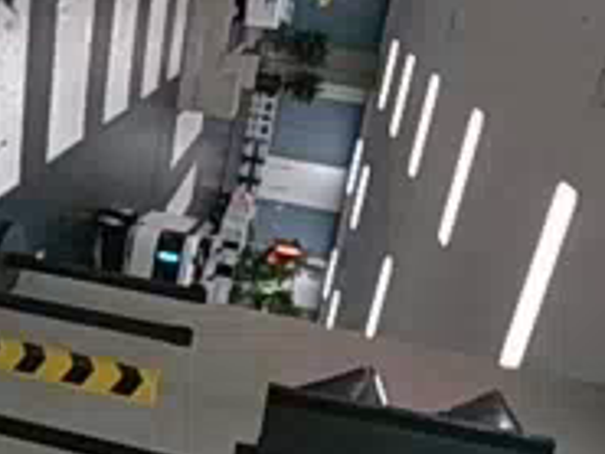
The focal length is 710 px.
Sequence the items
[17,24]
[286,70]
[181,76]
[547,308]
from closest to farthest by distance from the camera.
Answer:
[17,24] → [547,308] → [181,76] → [286,70]

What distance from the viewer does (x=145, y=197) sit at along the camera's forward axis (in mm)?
5946

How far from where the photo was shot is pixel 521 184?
5130mm

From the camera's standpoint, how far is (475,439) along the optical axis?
1.862 meters

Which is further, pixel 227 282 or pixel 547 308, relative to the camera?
pixel 227 282

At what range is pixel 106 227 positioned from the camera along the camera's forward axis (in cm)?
438.1

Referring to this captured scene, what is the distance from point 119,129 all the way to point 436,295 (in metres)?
3.490

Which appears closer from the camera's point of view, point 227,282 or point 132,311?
point 132,311

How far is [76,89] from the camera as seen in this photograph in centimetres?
347.1

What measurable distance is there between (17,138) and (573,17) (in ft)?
11.821

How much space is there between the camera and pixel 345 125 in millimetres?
15533

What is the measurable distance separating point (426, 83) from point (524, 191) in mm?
4611

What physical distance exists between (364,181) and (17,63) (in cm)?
1063.1

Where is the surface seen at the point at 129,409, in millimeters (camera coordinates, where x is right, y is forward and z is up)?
(-653, 2617, -696)

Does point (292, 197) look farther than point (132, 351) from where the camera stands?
Yes

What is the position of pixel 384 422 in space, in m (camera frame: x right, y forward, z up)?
(0.196, 1.852, -0.493)

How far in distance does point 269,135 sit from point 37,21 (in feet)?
42.147

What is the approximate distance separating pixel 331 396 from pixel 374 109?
12.342 m

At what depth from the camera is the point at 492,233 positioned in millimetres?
5542

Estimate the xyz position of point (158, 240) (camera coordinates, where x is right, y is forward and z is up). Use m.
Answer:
(-0.879, 4.260, -0.081)

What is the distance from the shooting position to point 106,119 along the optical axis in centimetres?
412.5

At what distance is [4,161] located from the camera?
2.701 m

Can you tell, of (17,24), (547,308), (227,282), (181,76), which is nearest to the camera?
(17,24)
